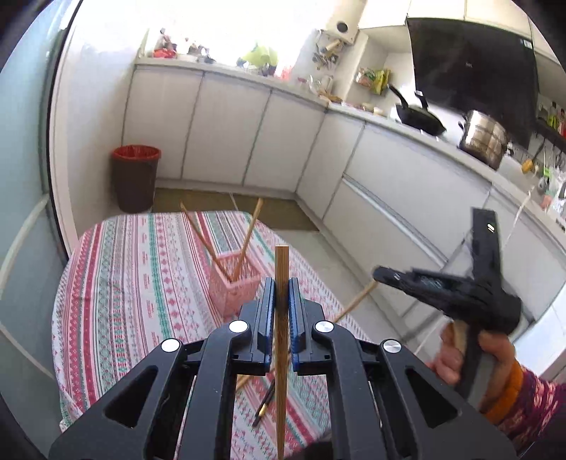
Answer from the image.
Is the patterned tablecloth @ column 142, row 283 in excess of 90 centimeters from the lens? Nope
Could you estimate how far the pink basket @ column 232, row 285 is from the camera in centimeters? About 33.9 centimeters
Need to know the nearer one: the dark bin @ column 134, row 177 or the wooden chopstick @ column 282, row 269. The wooden chopstick
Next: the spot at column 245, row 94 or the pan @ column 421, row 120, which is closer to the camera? The pan @ column 421, row 120
